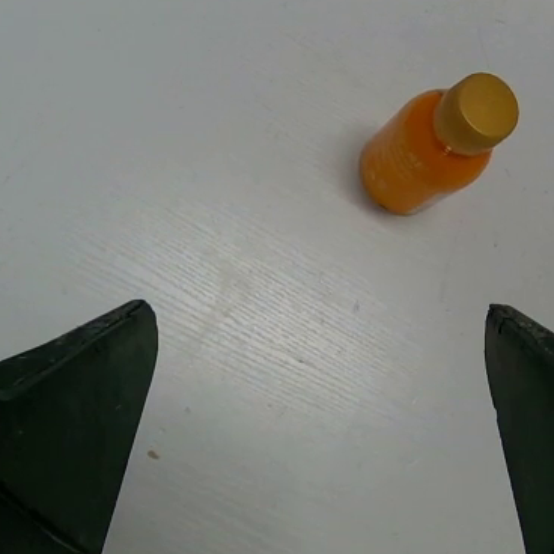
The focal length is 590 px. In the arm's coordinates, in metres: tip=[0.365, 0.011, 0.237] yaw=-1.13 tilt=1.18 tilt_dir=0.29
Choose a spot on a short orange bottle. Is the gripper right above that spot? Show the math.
Short orange bottle: pixel (434, 149)
Going straight down, the gripper lands at: (199, 368)
Gap right in the picture ≈ 0.112 m
Gap up in the picture ≈ 0.121 m
Picture right, in the arm's axes = (cos(yaw), sin(yaw)) = (cos(-1.13), sin(-1.13)) = (0.427, -0.904)
Picture up, in the arm's axes = (-sin(yaw), cos(yaw)) = (0.904, 0.427)
Move = gap right × picture right + gap up × picture up = 0.112 × (0.427, -0.904) + 0.121 × (0.904, 0.427) = (0.157, -0.050) m
Goal = tip + move = (0.365, 0.011) + (0.157, -0.050) = (0.522, -0.039) m
Length of the move = √(0.157² + (-0.050)²) = 0.165 m
Lined up (within 0.02 m)? 0.165 ≥ 0.02, so no
